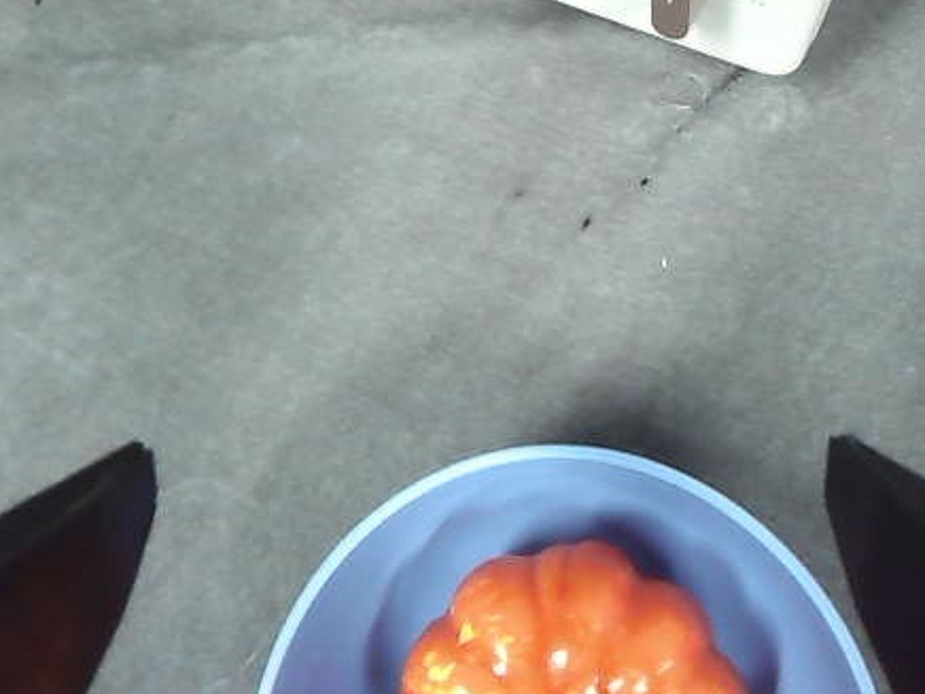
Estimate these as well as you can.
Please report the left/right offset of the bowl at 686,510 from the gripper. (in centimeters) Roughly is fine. right by 4
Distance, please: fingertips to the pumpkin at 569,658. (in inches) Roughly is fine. 4
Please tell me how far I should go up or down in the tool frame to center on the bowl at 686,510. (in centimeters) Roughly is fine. down by 7
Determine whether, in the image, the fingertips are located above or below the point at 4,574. above
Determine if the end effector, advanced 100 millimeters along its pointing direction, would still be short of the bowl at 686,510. no
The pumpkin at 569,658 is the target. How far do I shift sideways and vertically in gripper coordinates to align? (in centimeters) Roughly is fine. right by 2; down by 8
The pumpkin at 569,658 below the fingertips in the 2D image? yes
